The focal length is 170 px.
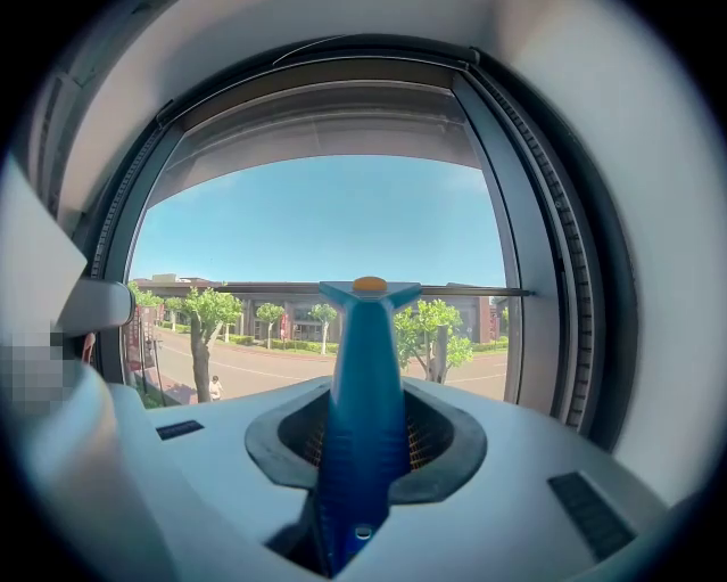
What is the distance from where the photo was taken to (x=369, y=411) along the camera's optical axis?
6.4 centimetres

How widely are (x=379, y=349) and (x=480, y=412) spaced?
0.054 metres

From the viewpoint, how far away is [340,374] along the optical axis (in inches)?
3.02

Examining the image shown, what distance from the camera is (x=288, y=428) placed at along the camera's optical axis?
0.054 meters

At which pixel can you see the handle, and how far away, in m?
(364, 387), 0.070 m

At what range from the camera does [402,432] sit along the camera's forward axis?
0.061 m

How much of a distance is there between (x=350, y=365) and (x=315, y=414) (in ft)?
0.094

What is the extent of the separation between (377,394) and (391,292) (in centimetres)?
6.4

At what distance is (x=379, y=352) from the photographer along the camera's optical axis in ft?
0.270

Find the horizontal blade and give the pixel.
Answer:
(274, 288)

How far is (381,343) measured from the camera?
86 millimetres

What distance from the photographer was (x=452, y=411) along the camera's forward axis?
56mm

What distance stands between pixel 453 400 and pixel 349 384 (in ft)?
0.154

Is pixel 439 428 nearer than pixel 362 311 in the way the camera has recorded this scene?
Yes

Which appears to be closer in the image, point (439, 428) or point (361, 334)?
point (439, 428)

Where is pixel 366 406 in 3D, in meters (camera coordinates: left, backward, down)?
(-0.001, -0.066, 0.049)

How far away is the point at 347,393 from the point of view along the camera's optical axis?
0.070 meters

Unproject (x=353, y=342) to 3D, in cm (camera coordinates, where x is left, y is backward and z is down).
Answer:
(0.5, -8.7, 2.6)
